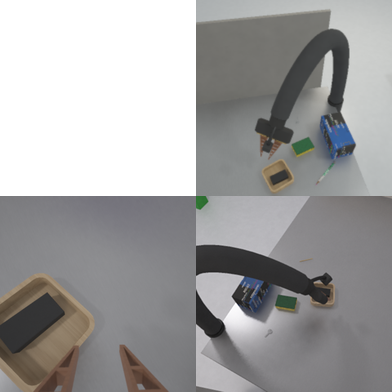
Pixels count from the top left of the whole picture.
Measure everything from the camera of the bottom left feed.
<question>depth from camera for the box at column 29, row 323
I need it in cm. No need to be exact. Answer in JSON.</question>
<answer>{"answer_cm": 16}</answer>
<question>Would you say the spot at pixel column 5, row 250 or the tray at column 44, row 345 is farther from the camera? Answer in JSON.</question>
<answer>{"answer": "spot at pixel column 5, row 250"}</answer>
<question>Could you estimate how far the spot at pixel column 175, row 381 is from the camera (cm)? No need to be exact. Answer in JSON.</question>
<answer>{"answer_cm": 20}</answer>
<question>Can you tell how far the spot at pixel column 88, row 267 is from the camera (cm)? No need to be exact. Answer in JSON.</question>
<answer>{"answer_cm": 23}</answer>
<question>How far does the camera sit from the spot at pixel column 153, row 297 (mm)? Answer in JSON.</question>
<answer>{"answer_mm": 241}</answer>
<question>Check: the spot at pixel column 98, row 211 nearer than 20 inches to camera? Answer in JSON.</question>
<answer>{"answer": true}</answer>
